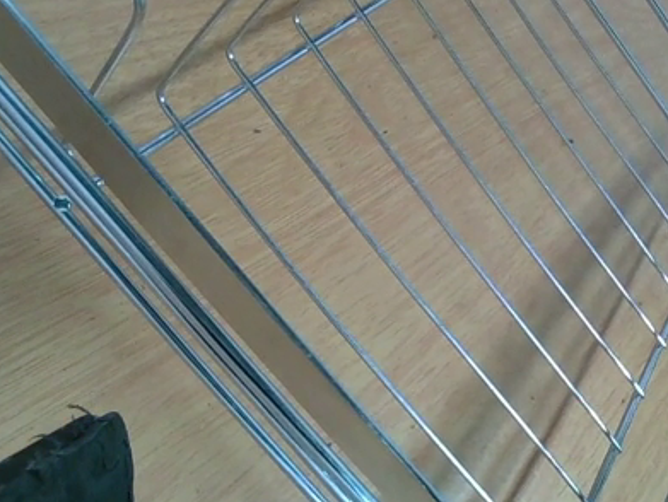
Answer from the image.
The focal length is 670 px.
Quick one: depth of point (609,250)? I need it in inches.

12.8 inches

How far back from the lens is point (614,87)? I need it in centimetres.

36.2 centimetres

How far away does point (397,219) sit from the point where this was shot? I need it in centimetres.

26.3 centimetres

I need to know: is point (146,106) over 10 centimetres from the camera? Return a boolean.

True

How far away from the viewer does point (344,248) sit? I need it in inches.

9.7 inches

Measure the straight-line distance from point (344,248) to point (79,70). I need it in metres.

0.106 metres

